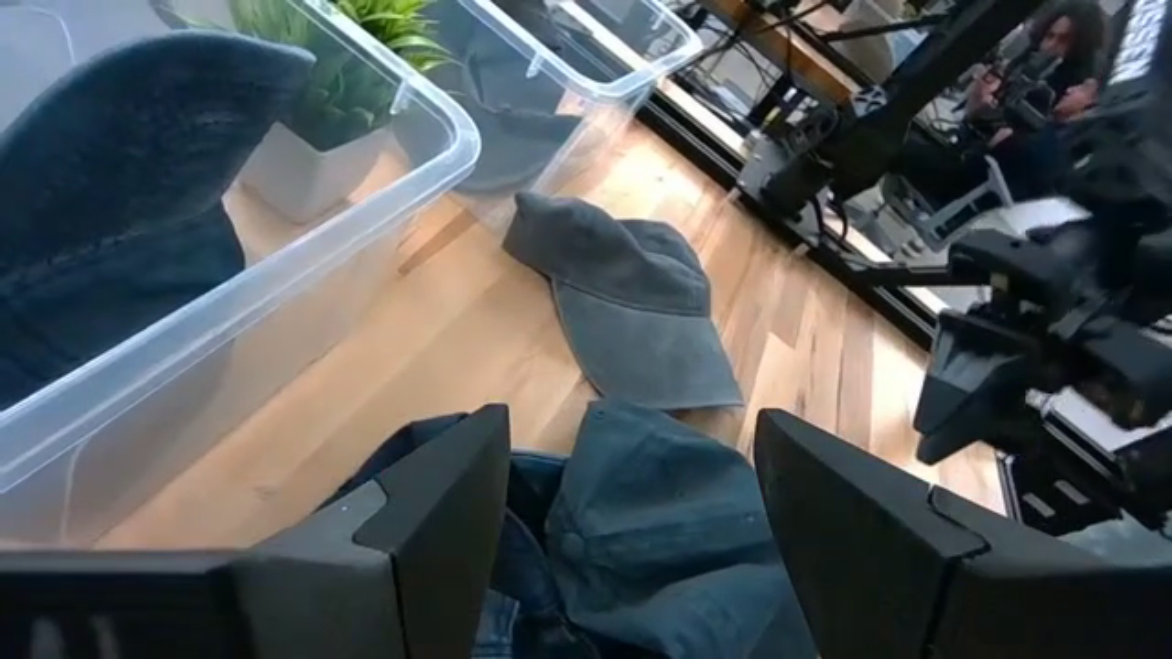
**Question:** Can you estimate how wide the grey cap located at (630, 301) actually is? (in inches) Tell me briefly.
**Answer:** The real-world width of the grey cap located at (630, 301) is close to 7.1in.

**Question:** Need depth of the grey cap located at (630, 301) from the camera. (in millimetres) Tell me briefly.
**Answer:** The grey cap located at (630, 301) is at a depth of 440mm.

